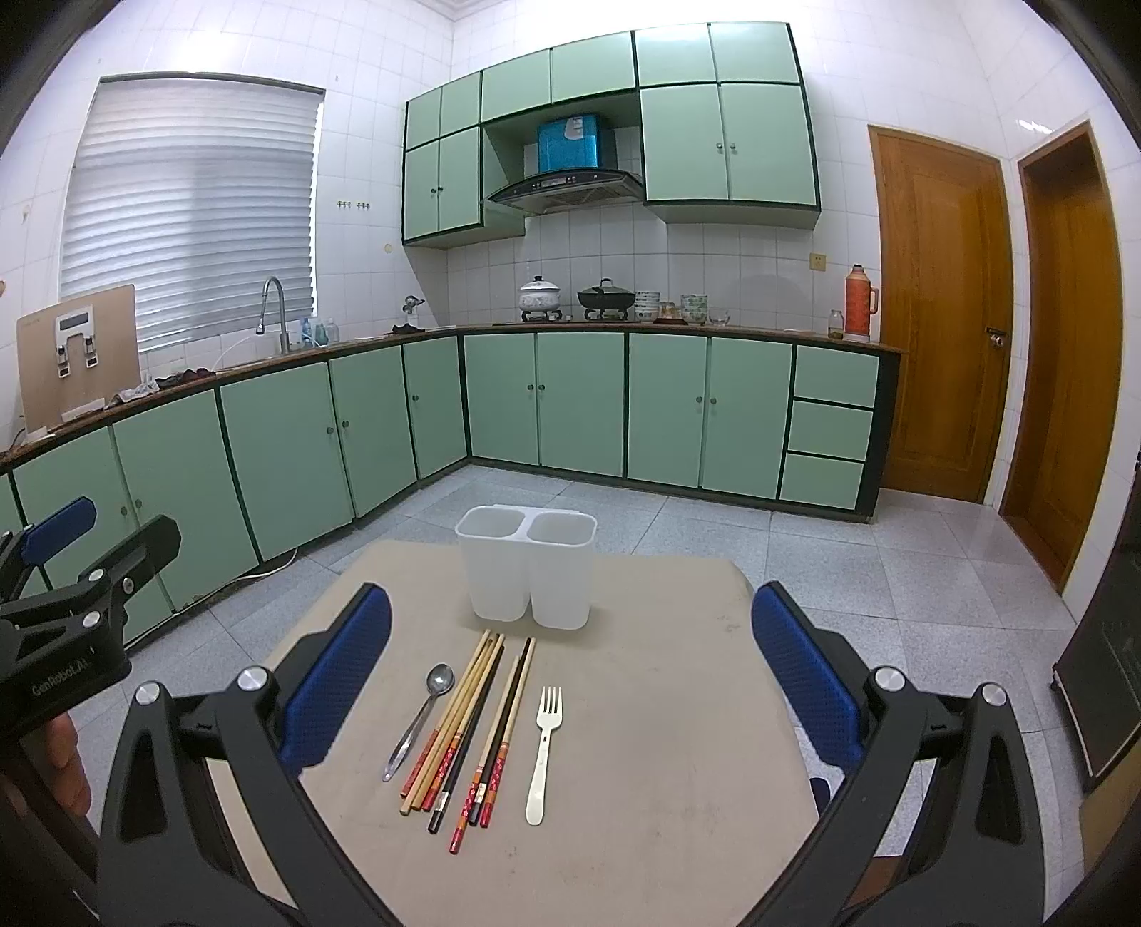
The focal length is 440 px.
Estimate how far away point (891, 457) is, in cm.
192.6
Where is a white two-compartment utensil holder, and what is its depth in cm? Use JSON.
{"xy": [525, 555], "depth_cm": 45.2}
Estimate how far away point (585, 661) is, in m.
0.437
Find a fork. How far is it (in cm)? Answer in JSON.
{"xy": [548, 719], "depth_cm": 36.0}
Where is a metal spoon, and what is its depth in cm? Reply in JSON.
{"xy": [441, 677], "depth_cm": 40.3}
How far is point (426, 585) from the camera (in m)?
0.565
